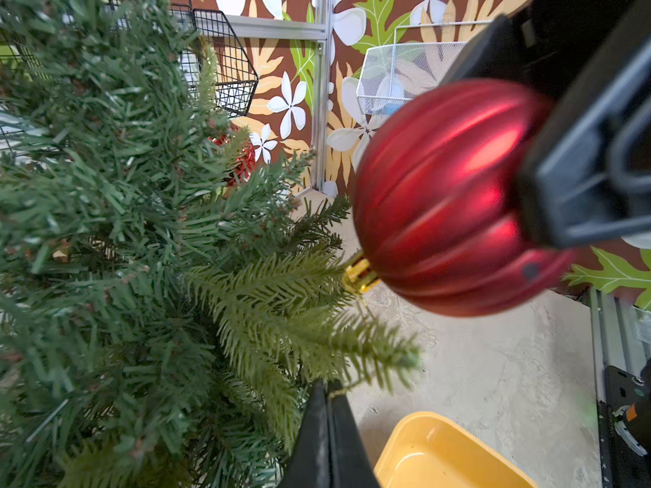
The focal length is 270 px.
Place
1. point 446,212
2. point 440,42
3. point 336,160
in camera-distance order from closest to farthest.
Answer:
1. point 446,212
2. point 440,42
3. point 336,160

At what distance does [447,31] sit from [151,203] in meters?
0.646

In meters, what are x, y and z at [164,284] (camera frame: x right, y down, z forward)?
(-0.085, 0.020, 0.146)

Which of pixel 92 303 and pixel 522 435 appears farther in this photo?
pixel 522 435

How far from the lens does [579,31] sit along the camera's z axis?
0.087 m

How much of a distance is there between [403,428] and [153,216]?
1.005 feet

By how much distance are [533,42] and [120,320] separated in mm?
188

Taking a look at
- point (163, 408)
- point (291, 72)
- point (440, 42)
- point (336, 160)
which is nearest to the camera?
point (163, 408)

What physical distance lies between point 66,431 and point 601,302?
0.793 meters

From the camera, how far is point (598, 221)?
46mm

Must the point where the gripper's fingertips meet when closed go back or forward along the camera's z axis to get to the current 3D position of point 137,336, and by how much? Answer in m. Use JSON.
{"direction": "forward", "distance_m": 0.027}

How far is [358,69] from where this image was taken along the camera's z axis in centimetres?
68.9

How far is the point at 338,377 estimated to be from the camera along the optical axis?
0.304ft

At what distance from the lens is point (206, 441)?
0.505 feet

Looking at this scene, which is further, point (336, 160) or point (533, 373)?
point (336, 160)

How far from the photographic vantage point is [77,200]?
3.74 inches

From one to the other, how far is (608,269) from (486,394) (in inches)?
15.79

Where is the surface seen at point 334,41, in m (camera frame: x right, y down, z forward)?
(0.023, -0.488, 0.698)

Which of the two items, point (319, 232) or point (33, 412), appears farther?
point (319, 232)

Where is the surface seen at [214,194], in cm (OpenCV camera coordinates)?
(-6.2, -2.6, 15.3)

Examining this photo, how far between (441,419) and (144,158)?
13.65 inches

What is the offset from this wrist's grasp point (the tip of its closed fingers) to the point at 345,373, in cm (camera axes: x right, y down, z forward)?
(0.6, -1.1, -0.9)

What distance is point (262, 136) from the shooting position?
0.676 metres

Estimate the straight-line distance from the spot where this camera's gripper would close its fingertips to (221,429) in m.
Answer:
0.096

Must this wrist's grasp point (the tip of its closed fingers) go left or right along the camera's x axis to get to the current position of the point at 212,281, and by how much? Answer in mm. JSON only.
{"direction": "left", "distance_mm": 59}

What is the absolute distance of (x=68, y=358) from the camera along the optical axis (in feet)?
0.310

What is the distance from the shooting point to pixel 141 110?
0.121 m
